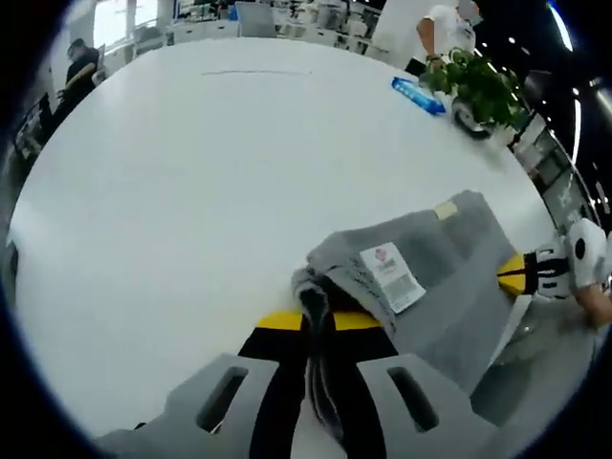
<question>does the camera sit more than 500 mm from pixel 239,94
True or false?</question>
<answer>False.</answer>
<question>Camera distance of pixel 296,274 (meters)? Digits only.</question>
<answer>0.128</answer>
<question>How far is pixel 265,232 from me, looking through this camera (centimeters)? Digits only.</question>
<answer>14.2</answer>
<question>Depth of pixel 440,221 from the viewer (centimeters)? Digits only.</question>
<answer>17.3</answer>
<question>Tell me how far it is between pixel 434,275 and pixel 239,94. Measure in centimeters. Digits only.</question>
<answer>32.7</answer>
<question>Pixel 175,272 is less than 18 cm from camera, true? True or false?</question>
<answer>True.</answer>
